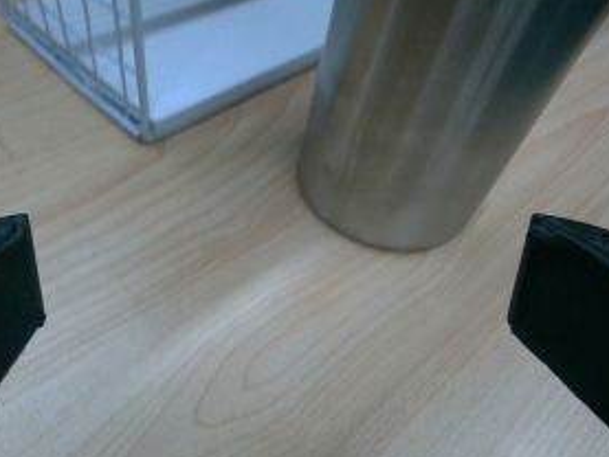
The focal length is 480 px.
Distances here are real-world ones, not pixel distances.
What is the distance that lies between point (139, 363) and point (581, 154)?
0.890ft

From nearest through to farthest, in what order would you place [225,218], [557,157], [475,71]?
[475,71] < [225,218] < [557,157]

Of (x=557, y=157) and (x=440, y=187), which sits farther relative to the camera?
(x=557, y=157)

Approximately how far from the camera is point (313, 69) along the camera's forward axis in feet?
1.035

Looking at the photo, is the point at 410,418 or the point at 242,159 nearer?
the point at 410,418

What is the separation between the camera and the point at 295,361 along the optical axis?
178 millimetres

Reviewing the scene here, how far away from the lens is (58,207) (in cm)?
20.5

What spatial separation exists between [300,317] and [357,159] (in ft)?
0.221

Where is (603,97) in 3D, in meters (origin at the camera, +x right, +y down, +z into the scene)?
(0.198, -0.087, 0.349)

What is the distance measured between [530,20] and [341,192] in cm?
8.9

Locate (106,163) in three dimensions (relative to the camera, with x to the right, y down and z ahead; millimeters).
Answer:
(-99, -32, 228)

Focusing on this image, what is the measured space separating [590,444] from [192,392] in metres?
0.141

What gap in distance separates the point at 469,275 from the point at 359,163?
7.3cm

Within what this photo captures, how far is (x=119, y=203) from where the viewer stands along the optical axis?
21.3cm

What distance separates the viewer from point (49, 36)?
27.5 centimetres

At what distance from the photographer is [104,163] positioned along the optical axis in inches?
8.97

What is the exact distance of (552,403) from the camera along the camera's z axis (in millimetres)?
187

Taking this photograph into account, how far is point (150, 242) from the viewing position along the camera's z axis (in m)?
0.201

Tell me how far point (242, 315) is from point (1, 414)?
0.091 meters

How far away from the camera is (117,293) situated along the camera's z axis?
18.2cm

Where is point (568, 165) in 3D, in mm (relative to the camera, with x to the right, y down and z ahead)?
(147, -35, 290)

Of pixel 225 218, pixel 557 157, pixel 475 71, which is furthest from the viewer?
pixel 557 157
